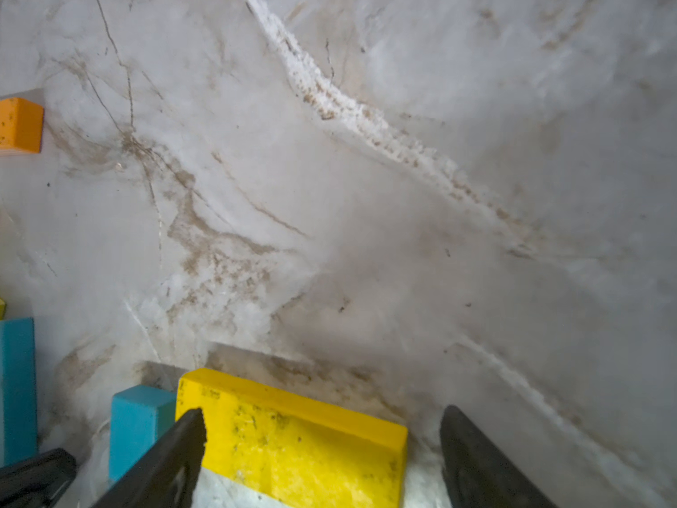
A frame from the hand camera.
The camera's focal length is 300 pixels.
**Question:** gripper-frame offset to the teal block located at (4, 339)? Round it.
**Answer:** 0.19 m to the left, 0.03 m down and 0.07 m forward

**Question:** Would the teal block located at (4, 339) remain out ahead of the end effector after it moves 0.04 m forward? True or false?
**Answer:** true

